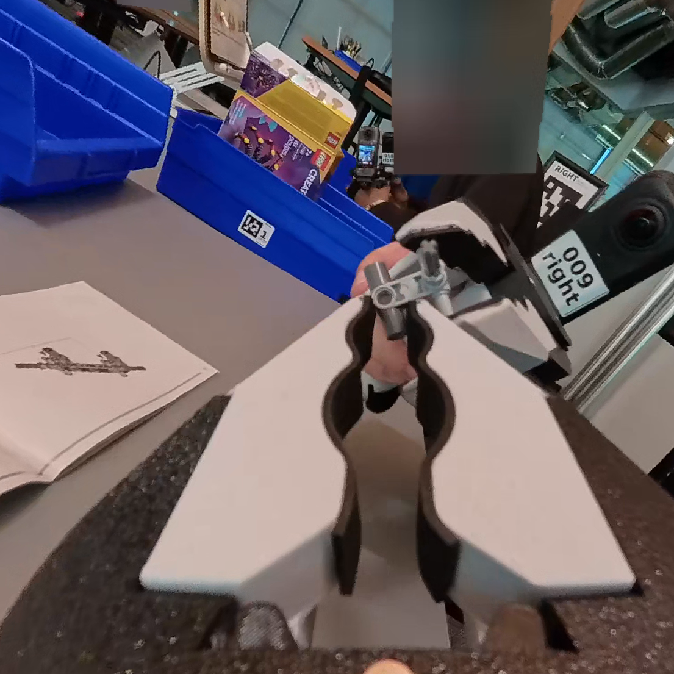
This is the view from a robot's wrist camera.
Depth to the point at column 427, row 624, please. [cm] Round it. 24
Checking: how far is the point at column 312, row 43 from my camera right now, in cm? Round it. 260
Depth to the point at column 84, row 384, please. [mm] 259
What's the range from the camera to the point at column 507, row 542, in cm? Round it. 7
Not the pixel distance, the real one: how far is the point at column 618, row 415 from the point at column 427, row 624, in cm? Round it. 381
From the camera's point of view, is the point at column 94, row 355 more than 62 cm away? No
